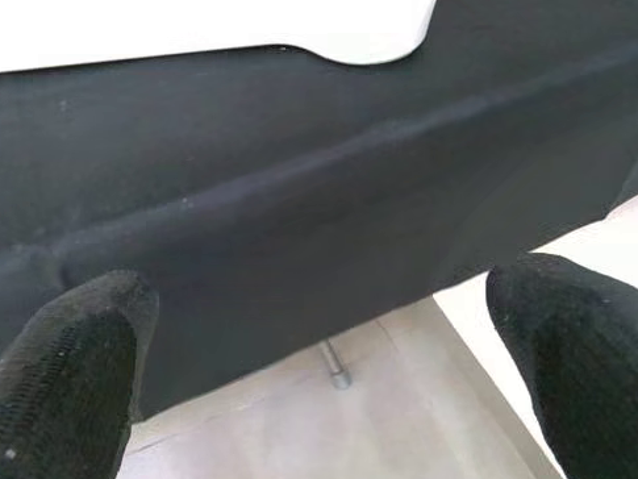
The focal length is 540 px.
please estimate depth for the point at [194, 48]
Looks like 21.9 cm.
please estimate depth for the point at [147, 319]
Looks like 9.3 cm.
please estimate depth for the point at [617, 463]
Looks like 7.1 cm.
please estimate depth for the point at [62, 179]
Looks like 18.0 cm.
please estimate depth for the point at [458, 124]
Looks like 21.8 cm.
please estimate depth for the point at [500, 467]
Looks like 80.5 cm.
